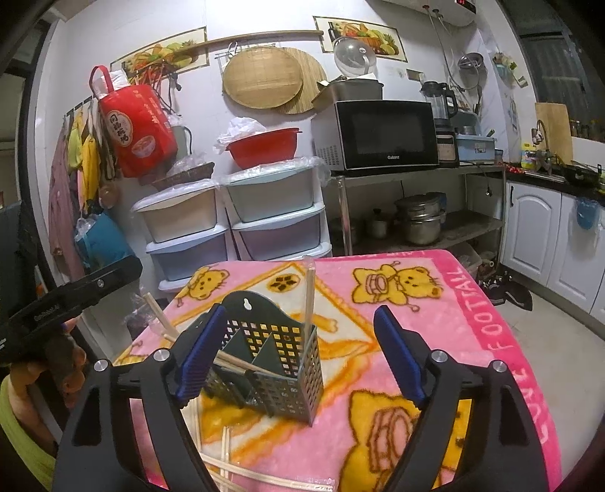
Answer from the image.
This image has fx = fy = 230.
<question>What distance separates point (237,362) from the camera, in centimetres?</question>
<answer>20 centimetres</answer>
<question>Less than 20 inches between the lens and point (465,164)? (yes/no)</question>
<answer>No</answer>
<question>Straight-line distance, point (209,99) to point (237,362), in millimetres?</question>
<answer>1129 millimetres</answer>
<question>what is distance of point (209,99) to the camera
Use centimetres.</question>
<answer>88 centimetres</answer>
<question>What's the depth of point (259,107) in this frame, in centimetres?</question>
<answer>91 centimetres</answer>
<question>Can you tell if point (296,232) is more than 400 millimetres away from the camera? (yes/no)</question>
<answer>Yes</answer>
